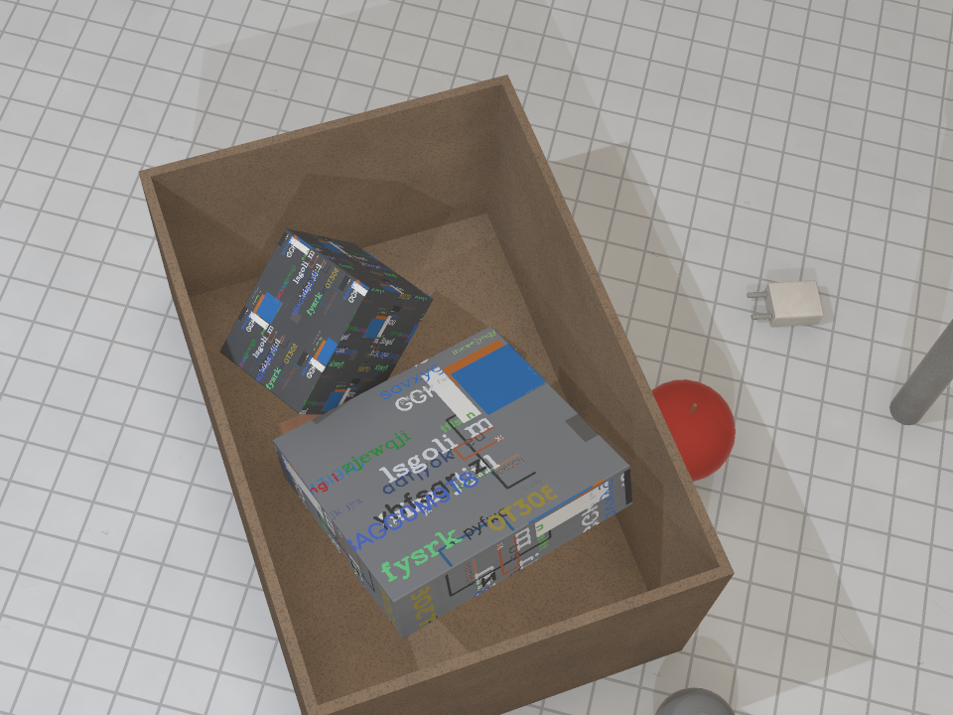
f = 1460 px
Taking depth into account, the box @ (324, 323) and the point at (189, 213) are sixteen centimetres apart.
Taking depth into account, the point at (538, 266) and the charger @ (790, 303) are twenty-one centimetres apart.
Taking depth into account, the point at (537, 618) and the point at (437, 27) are fifty-two centimetres apart.
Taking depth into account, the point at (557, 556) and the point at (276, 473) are twenty-one centimetres apart.
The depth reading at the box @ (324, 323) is ninety-one centimetres.
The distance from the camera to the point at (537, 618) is one hundred one centimetres.
